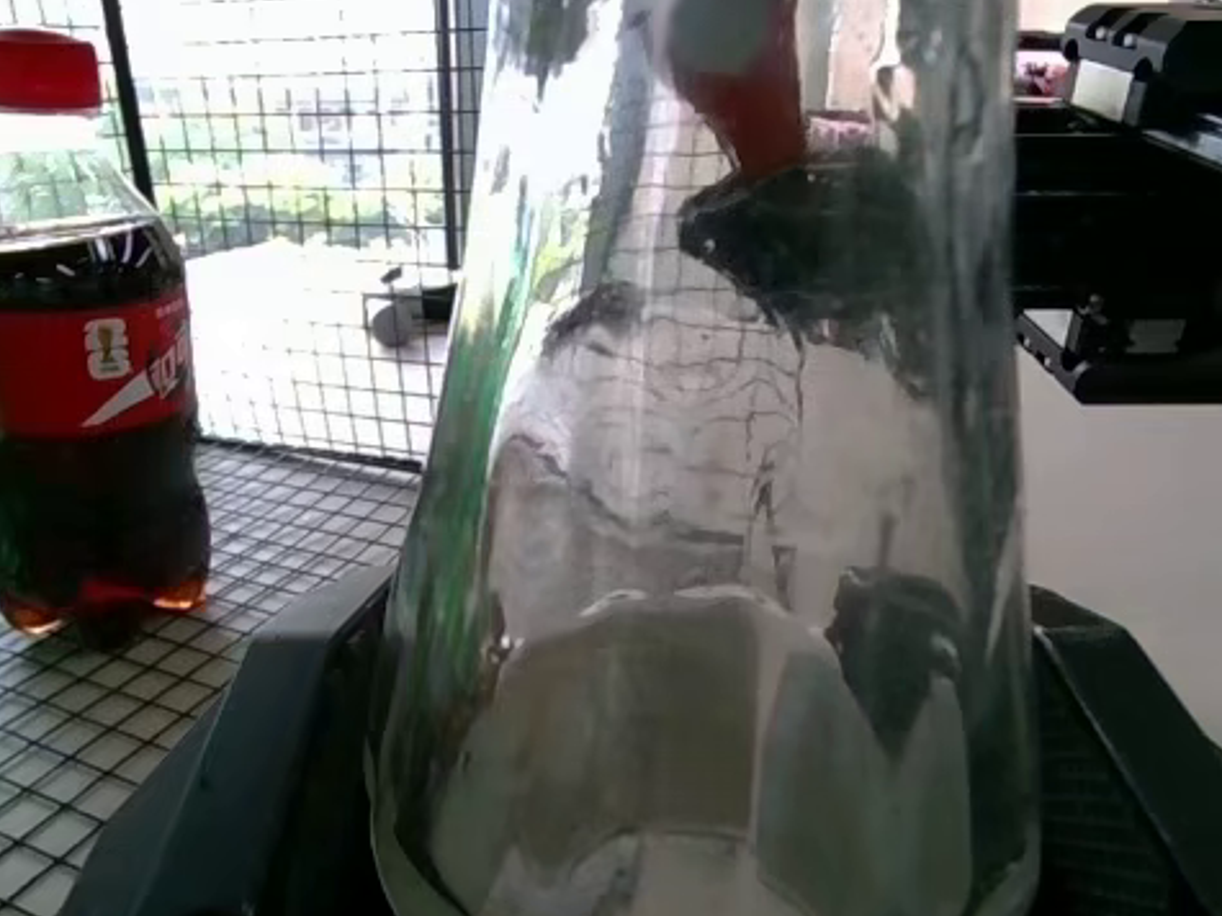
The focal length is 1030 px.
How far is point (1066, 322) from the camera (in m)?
0.16
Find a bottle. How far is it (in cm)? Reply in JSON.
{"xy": [60, 299], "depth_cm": 24.5}
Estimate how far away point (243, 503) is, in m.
0.38
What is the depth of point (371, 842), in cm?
6.7
